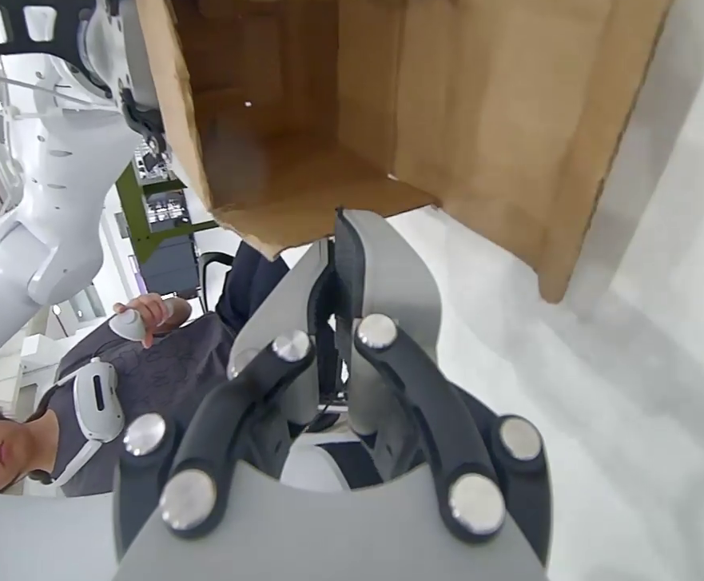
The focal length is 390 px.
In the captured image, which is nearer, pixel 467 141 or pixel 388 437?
pixel 388 437

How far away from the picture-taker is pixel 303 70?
16.2cm

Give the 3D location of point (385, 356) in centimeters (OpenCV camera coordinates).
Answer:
(0.6, 1.3, 7.9)

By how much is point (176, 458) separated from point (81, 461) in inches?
36.05

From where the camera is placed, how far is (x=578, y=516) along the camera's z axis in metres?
0.133

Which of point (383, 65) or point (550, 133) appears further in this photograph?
point (383, 65)

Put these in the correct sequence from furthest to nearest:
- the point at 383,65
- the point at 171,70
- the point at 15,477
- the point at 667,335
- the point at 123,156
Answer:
1. the point at 15,477
2. the point at 123,156
3. the point at 383,65
4. the point at 171,70
5. the point at 667,335

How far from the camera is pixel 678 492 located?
0.096 meters

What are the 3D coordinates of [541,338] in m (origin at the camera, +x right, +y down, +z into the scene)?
(0.059, 0.015, 0.121)

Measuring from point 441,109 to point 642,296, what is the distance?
0.080 metres

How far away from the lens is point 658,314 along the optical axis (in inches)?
3.33

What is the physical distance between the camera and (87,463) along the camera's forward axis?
0.768m

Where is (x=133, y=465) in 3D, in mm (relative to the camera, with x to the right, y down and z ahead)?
(-38, 30, 67)

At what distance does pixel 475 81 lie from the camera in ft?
0.342

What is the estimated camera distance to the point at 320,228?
0.128m

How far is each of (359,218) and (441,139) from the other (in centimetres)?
4.9

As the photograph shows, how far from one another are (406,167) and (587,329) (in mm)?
86

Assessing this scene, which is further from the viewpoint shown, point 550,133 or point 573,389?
point 573,389

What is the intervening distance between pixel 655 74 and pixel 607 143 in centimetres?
1.6

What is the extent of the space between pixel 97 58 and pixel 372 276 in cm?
21.8

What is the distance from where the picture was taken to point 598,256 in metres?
0.093

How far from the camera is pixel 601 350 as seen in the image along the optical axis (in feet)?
0.336

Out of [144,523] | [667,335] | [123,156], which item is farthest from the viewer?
[123,156]
